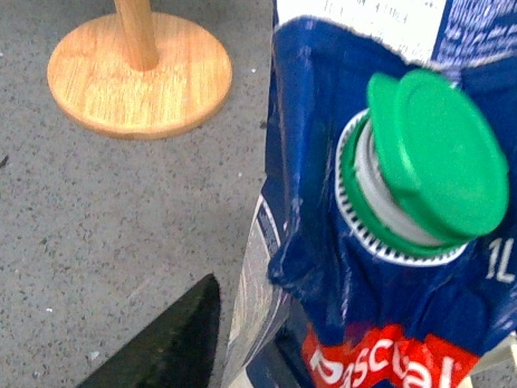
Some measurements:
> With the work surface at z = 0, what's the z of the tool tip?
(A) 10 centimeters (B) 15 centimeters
(B)
